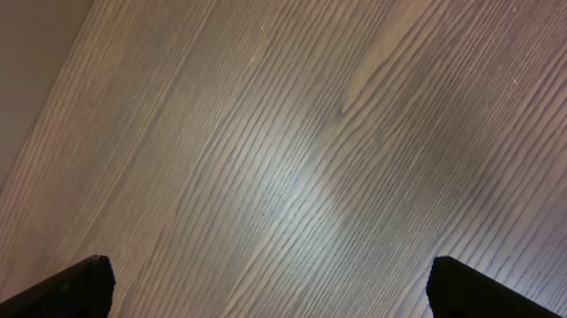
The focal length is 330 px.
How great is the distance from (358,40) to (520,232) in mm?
269

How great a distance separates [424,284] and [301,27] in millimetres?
326

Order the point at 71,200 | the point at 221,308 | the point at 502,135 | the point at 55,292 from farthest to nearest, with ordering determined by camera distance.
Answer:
the point at 71,200
the point at 221,308
the point at 502,135
the point at 55,292

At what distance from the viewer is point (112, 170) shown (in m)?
0.439

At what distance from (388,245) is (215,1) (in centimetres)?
36.3

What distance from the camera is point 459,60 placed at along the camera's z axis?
36.8 centimetres

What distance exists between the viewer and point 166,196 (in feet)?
1.397

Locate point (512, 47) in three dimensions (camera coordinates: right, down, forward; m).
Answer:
(0.241, -0.118, 0.359)

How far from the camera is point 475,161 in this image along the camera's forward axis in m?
0.365

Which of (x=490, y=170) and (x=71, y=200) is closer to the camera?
(x=490, y=170)

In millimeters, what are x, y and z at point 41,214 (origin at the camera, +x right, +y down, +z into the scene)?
(-350, 80, 459)

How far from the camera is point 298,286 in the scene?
398 millimetres

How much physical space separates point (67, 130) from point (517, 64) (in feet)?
1.847

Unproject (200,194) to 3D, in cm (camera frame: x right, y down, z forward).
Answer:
(-10.6, 4.5, 41.8)

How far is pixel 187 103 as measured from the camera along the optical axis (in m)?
0.421

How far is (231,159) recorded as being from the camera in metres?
0.411

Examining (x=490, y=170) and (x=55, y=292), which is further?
(x=490, y=170)

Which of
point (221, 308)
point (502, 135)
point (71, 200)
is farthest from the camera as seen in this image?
point (71, 200)

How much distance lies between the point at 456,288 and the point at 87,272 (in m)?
0.092

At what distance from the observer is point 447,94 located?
370 mm

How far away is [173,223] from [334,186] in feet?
0.691

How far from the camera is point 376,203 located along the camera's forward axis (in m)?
0.383

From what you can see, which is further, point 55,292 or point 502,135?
point 502,135
